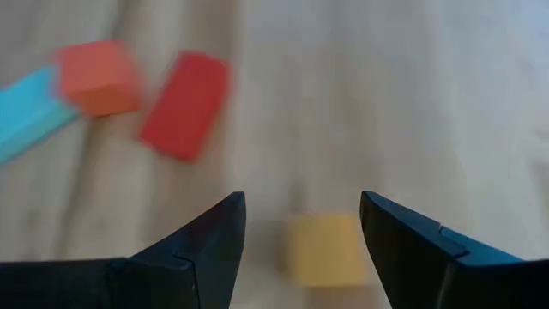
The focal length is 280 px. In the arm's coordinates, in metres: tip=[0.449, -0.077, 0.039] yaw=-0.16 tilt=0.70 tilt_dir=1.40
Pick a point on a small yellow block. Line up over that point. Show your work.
Small yellow block: at (327, 263)
Where the gripper would land: (298, 216)
Gap right in the image ≈ 0.014 m
Gap up in the image ≈ -0.023 m
Image right, in the arm's axes = (cos(yaw), sin(yaw)) = (cos(-0.16), sin(-0.16)) = (0.987, -0.159)
Image up, in the arm's axes = (-sin(yaw), cos(yaw)) = (0.159, 0.987)
Move = gap right × image right + gap up × image up = 0.014 × (0.987, -0.159) + (-0.023) × (0.159, 0.987) = (0.010, -0.025) m
Goal = tip + move = (0.449, -0.077) + (0.010, -0.025) = (0.459, -0.102) m
Distance to move = √(0.010² + (-0.025)²) = 0.027 m
Already lined up (within 0.02 m)? 0.027 ≥ 0.02, so no
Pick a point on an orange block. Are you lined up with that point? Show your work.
Orange block: at (99, 81)
Where the gripper would land: (298, 216)
Gap right in the image ≈ -0.103 m
Gap up in the image ≈ 0.063 m
Image right, in the arm's axes = (cos(yaw), sin(yaw)) = (cos(-0.16), sin(-0.16)) = (0.987, -0.159)
Image up, in the arm's axes = (-sin(yaw), cos(yaw)) = (0.159, 0.987)
Move = gap right × image right + gap up × image up = -0.103 × (0.987, -0.159) + 0.063 × (0.159, 0.987) = (-0.092, 0.079) m
Goal = tip + move = (0.449, -0.077) + (-0.092, 0.079) = (0.357, 0.002) m
Distance to move = √((-0.092)² + 0.079²) = 0.121 m
Lined up (within 0.02 m)? 0.121 ≥ 0.02, so no
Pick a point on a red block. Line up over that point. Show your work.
Red block: at (180, 120)
Where the gripper would land: (298, 216)
Gap right in the image ≈ -0.065 m
Gap up in the image ≈ 0.048 m
Image right, in the arm's axes = (cos(yaw), sin(yaw)) = (cos(-0.16), sin(-0.16)) = (0.987, -0.159)
Image up, in the arm's axes = (-sin(yaw), cos(yaw)) = (0.159, 0.987)
Move = gap right × image right + gap up × image up = -0.065 × (0.987, -0.159) + 0.048 × (0.159, 0.987) = (-0.057, 0.058) m
Goal = tip + move = (0.449, -0.077) + (-0.057, 0.058) = (0.392, -0.019) m
Distance to move = √((-0.057)² + 0.058²) = 0.081 m
Already lined up (within 0.02 m)? 0.081 ≥ 0.02, so no
